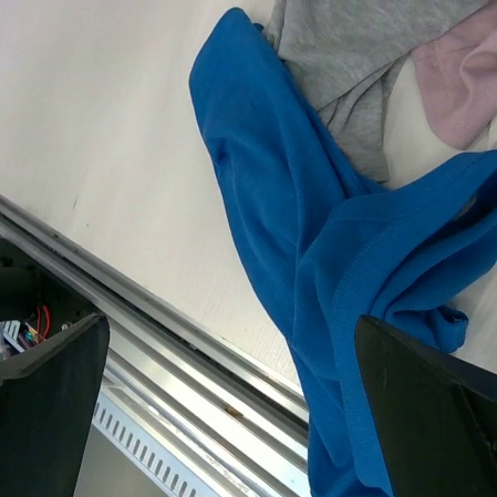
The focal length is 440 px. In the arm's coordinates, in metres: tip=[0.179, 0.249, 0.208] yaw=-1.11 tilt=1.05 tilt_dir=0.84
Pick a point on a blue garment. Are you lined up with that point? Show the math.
Blue garment: at (335, 248)
Where the gripper would land if lowered vertically: (353, 313)
Gap right in the picture ≈ -0.009 m
Gap up in the picture ≈ 0.040 m
Picture right, in the arm's axes = (cos(yaw), sin(yaw)) = (cos(-1.11), sin(-1.11)) = (0.445, -0.896)
Picture up, in the arm's axes = (-sin(yaw), cos(yaw)) = (0.896, 0.445)
Move = gap right × picture right + gap up × picture up = -0.009 × (0.445, -0.896) + 0.040 × (0.896, 0.445) = (0.032, 0.026) m
Goal = tip + move = (0.179, 0.249) + (0.032, 0.026) = (0.211, 0.275) m
Length of the move = √(0.032² + 0.026²) = 0.041 m
Lined up (within 0.02 m)? 0.041 ≥ 0.02, so no
